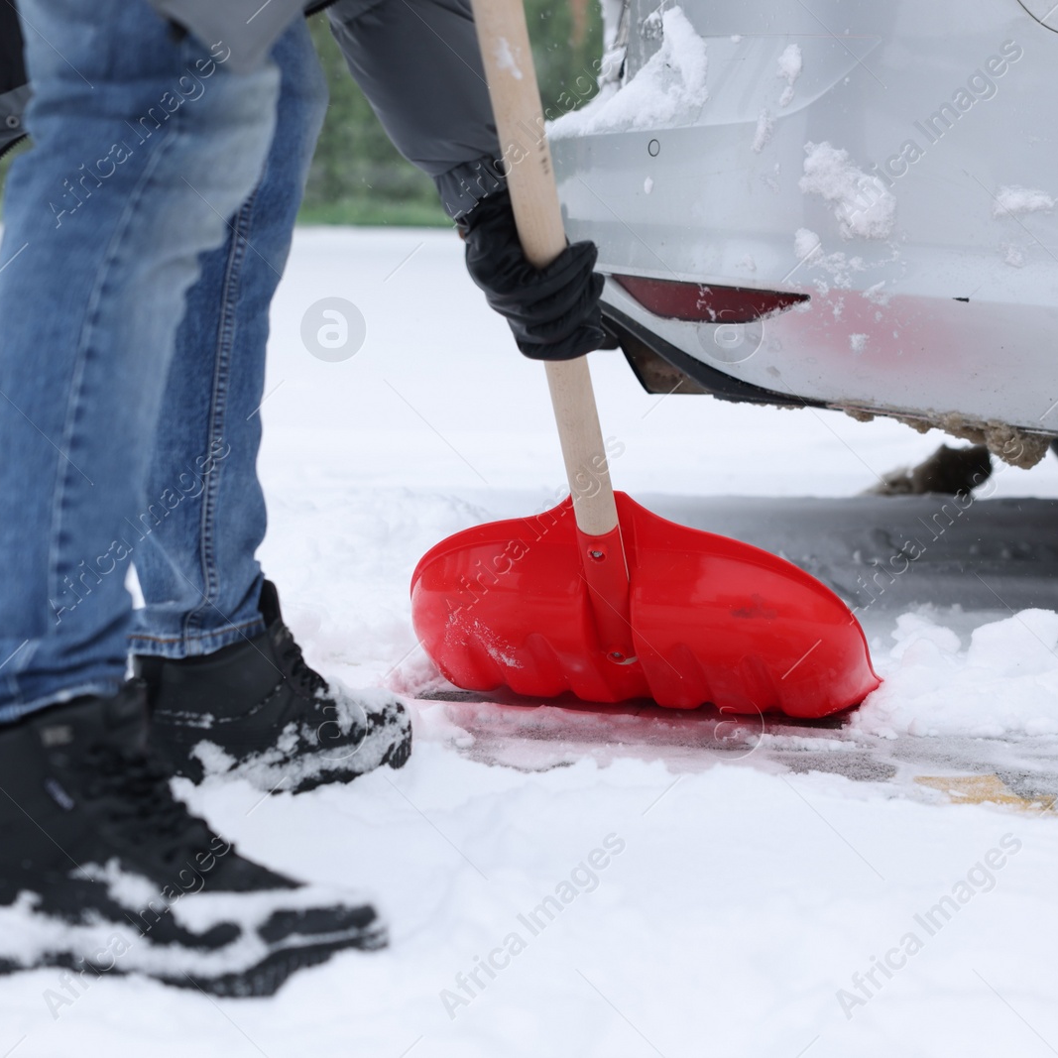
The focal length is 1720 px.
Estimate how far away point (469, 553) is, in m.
1.42
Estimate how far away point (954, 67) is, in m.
1.41
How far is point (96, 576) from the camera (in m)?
0.94
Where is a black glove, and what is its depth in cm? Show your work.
Position in the image: (536, 291)
Endpoints: (469, 213), (593, 349)
Span in pixels = √((593 - 469)² + (349 - 213)²) = 184 px
Real span ≈ 12.7 cm
Depth = focal length × real span / span in pixels = 1720 × 12.7 / 184 = 118.7 cm
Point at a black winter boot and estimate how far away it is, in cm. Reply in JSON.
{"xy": [101, 868], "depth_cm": 96.3}
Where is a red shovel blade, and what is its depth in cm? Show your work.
Position in the image: (675, 619)
Endpoints: (412, 590), (866, 647)
Span in pixels = √((866 - 412)² + (647 - 590)²) = 458 px
Real span ≈ 36.9 cm
Depth = focal length × real span / span in pixels = 1720 × 36.9 / 458 = 138.6 cm
